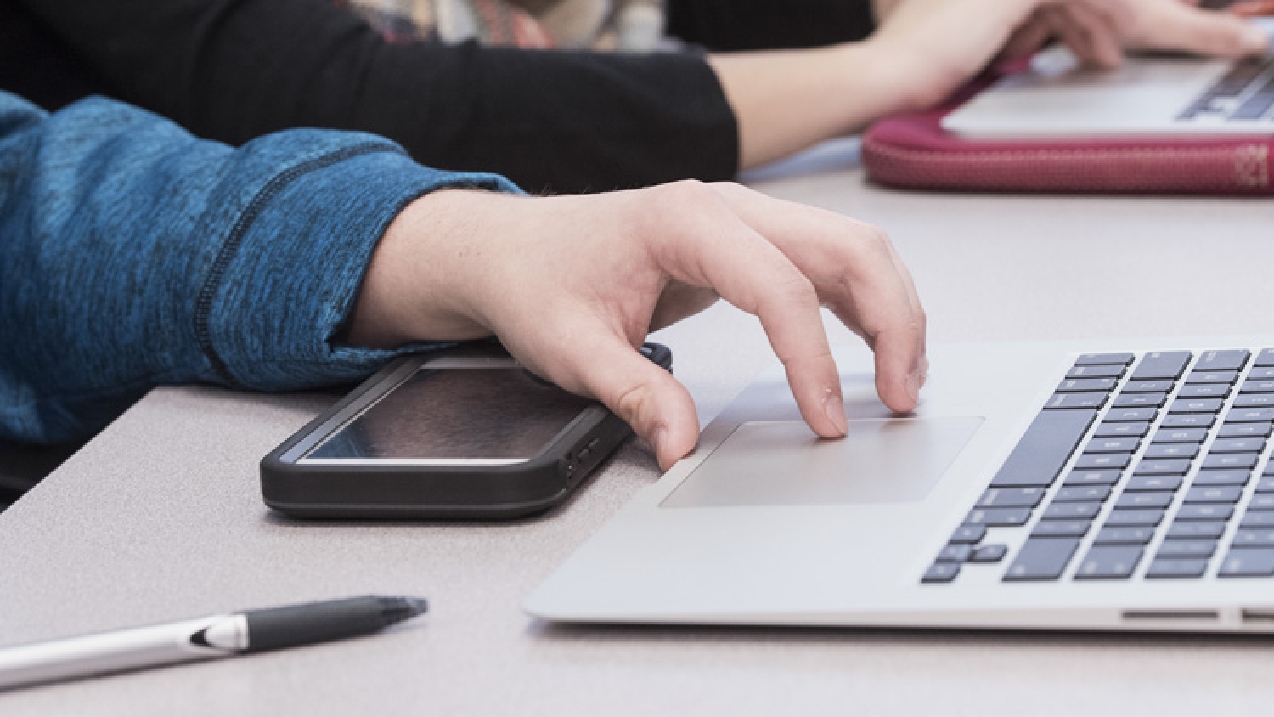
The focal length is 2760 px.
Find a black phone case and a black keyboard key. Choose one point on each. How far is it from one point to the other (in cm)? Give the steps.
Black phone case: pixel (437, 479), depth ≈ 75.2 cm
Black keyboard key: pixel (1043, 449), depth ≈ 73.8 cm
Offset in the image plane ≈ 16.4 cm
Depth offset = 75.2 - 73.8 = 1.4 cm
Distance = √(offset in the image plane² + depth offset²) = √(16.4² + 1.4²) = 16.5 cm
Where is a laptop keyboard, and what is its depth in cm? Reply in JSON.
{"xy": [1181, 466], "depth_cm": 71.1}
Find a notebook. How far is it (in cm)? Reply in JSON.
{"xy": [1120, 435], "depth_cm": 74.0}
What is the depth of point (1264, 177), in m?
1.01
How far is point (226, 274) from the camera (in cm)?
85.7
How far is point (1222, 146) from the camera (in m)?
1.02
